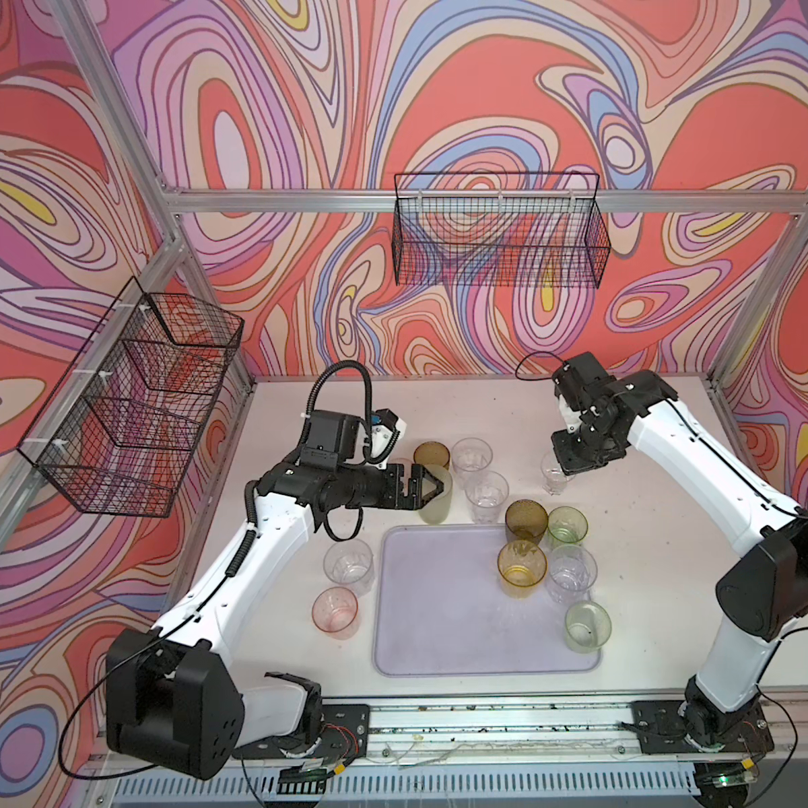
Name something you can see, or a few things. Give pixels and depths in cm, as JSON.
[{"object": "pale green textured cup", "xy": [588, 623], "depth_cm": 84.7}, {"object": "small clear glass", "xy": [541, 627], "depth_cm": 85.6}, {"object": "yellow smooth cup", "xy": [521, 565], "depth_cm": 91.6}, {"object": "lavender plastic tray", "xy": [443, 607], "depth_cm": 87.0}, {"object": "pink cup", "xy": [335, 611], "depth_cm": 86.0}]
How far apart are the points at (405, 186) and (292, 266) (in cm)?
30.0
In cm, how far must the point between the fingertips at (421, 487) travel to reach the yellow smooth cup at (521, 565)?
26.2
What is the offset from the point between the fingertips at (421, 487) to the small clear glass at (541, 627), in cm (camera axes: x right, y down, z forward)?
20.4, 25.0, 5.2
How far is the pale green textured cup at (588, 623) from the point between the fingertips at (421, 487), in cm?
37.3
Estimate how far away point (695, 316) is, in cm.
114.0
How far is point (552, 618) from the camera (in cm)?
86.0
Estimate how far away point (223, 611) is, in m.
0.44
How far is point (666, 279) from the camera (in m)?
1.05
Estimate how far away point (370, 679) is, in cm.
81.4
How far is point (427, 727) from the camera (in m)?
0.77
